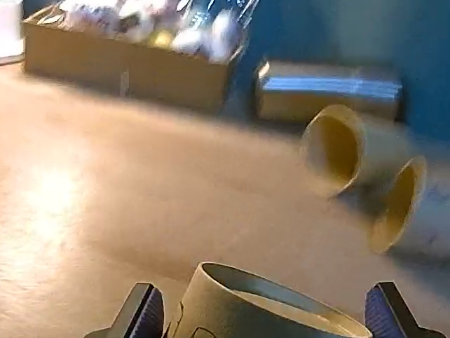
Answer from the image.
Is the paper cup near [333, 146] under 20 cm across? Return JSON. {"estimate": true}
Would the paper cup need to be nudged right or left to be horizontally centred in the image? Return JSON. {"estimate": "left"}
